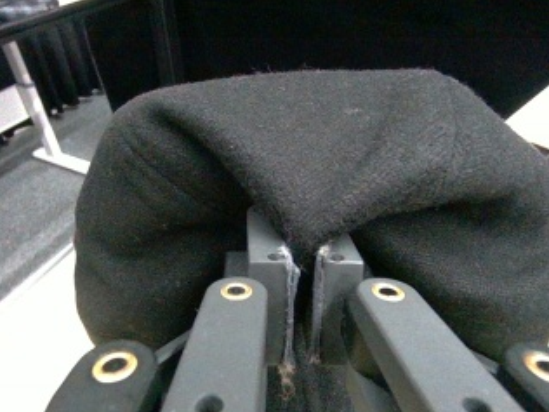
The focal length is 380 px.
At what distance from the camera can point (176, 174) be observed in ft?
0.305

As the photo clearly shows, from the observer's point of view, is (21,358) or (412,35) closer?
(21,358)

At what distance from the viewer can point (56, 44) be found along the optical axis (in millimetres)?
1967

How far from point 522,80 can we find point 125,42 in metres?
1.319

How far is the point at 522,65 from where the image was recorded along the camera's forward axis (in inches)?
42.97

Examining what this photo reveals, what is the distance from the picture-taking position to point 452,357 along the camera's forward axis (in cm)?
5.7

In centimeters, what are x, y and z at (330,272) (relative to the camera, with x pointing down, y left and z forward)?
(1.4, -1.2, 8.0)

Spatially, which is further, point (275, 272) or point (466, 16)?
point (466, 16)

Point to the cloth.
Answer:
(322,146)

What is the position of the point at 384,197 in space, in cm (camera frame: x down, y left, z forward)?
(-0.2, -2.4, 8.4)

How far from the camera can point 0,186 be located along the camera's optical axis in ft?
5.313

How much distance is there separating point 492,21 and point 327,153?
1.233 meters

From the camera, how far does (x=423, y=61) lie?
3.902ft

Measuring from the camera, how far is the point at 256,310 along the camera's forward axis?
0.068 metres

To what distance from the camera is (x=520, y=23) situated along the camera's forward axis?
1036mm

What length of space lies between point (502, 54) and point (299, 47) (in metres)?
0.610

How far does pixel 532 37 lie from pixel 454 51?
187 millimetres

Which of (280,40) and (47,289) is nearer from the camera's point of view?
(47,289)
